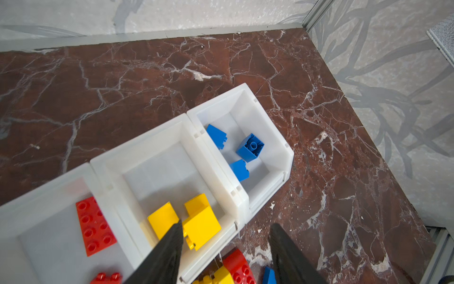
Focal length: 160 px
From the small blue brick @ 238,166 to the blue lego @ 218,136: what is the 3D move in camera-relative left/right, up/down and forward/back?
Options: 4 cm to the left; 5 cm down; 2 cm forward | 4 cm to the left; 5 cm up; 2 cm forward | 4 cm to the right; 5 cm down; 2 cm forward | 4 cm to the right; 5 cm up; 2 cm forward

4 cm to the left; 5 cm up; 2 cm forward

If the blue lego @ 218,136 stays put, which way does the long red block @ 97,233 go to reach it, right or left?
Options: right | left

right

Within the camera frame, is the long red block @ 97,233 situated up or down from the blue lego @ 218,136?
Options: up | down

down

Moving 3.6 cm along the pointing direction, do the gripper's fingertips undershoot the long red block @ 97,233?
Options: Yes | No

Yes

